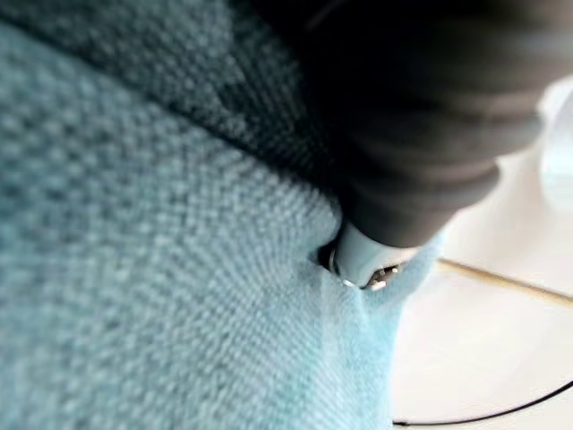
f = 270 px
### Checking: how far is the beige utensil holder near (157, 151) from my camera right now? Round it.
not in view

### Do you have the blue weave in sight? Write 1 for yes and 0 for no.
1

